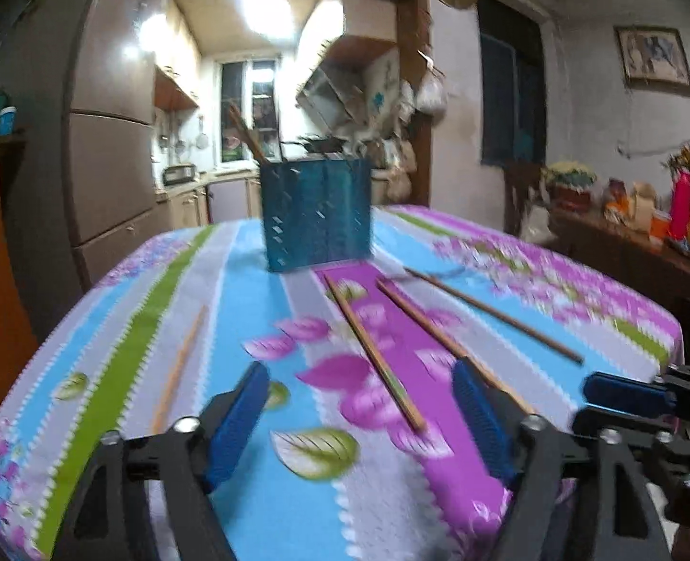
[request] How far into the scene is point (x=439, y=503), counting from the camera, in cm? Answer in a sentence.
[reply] Point (x=439, y=503) is at a depth of 10.0 centimeters.
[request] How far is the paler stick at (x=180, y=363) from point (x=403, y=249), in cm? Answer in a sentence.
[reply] The paler stick at (x=180, y=363) and point (x=403, y=249) are 34.5 centimeters apart.
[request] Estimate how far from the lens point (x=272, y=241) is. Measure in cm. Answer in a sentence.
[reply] Point (x=272, y=241) has a depth from the camera of 36.0 centimeters.
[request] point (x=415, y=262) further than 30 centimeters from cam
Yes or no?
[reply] yes
